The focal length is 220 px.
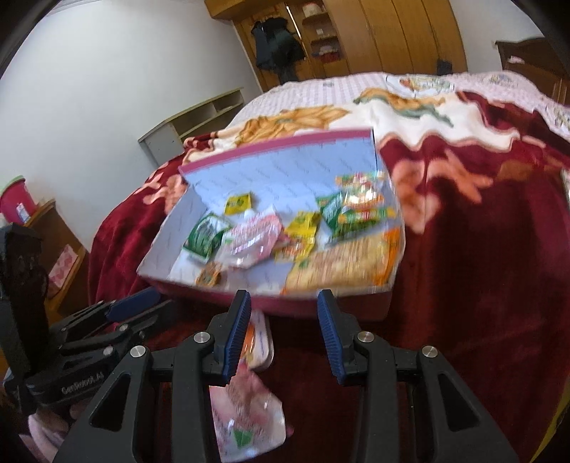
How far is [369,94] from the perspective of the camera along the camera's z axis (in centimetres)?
51.4

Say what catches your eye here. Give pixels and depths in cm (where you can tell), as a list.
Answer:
- box [285, 303]: 15.7 cm
- pink pouch [249, 420]

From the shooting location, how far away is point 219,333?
0.263 ft

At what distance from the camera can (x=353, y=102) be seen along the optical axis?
58.8cm

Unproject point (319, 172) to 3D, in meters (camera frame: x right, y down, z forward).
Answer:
(0.041, -0.081, 0.253)

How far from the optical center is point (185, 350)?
0.219 ft

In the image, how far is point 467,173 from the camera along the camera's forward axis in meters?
0.184

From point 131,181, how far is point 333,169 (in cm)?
161.3

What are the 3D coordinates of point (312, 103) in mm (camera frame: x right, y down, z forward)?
(108, -537, 740)

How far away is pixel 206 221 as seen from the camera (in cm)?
27.0

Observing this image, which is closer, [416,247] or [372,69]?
[416,247]

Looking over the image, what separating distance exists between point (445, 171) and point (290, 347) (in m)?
0.237

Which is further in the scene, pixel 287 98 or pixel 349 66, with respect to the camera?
pixel 349 66

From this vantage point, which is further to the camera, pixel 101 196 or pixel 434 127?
pixel 101 196

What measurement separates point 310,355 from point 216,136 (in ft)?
2.463

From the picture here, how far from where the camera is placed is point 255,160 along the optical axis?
10.22 inches

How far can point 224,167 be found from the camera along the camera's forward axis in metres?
0.278

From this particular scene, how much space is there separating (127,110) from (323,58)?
2.454 meters
